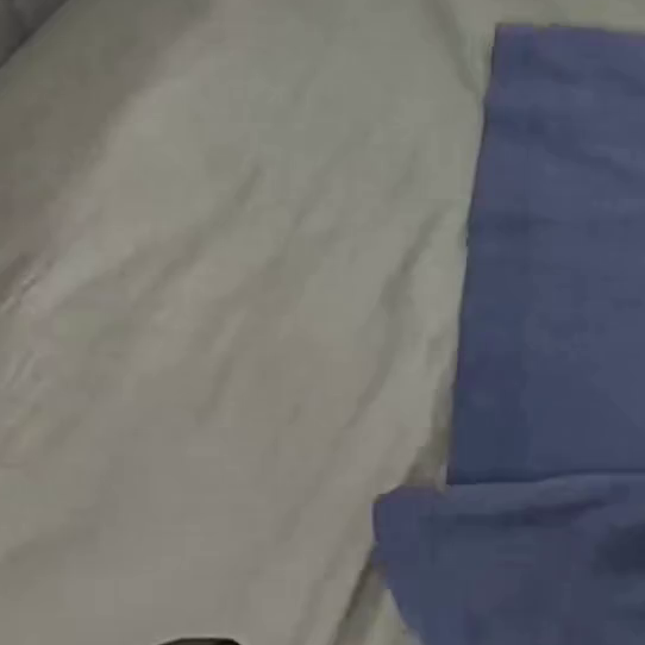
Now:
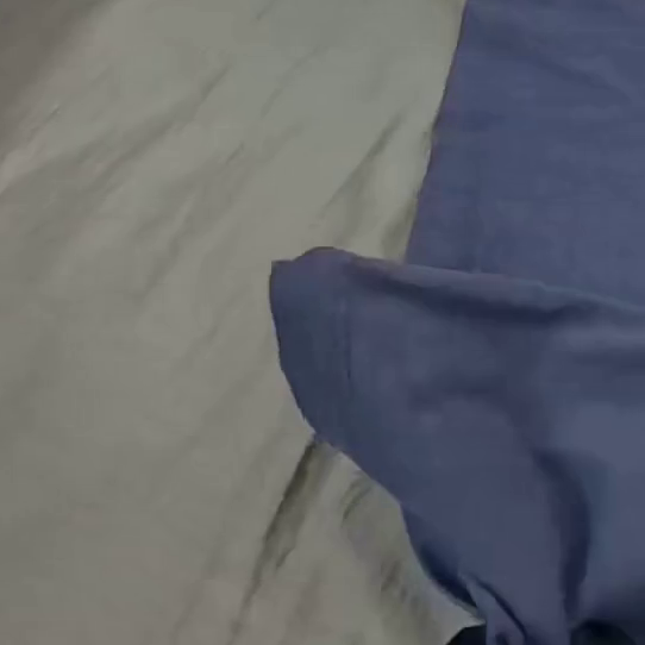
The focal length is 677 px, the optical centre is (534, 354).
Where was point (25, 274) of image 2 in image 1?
[86, 391]
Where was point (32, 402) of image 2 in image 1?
[109, 521]
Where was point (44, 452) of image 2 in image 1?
[125, 569]
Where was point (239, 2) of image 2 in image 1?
[265, 93]
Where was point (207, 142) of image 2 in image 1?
[249, 251]
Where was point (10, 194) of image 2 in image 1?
[61, 306]
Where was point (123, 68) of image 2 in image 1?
[158, 169]
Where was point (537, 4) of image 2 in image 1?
[558, 81]
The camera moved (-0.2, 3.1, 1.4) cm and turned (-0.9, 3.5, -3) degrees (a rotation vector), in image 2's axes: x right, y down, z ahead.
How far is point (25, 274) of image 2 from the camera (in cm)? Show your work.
Match in image 1: (86, 391)
Lens distortion: too large to triangulate
Depth ~ 20.6 cm
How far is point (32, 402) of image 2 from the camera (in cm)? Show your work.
Match in image 1: (109, 521)
Lens distortion: too large to triangulate
Depth ~ 17.8 cm
